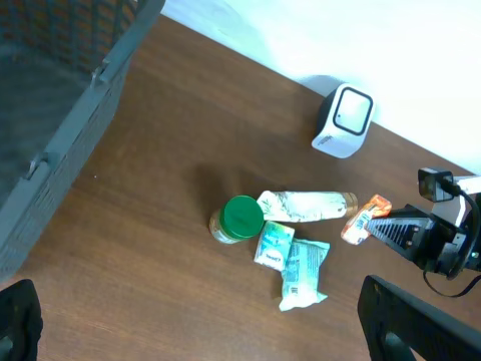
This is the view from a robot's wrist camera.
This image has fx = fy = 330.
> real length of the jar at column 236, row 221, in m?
It's 0.090 m long.
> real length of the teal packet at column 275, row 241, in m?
It's 0.074 m long.
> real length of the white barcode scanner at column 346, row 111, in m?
It's 0.140 m long.
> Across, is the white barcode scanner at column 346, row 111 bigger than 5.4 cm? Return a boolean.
True
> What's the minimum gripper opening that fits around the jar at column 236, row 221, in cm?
Maybe 6.1 cm.
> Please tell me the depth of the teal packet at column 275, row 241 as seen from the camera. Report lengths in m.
It's 0.560 m away.
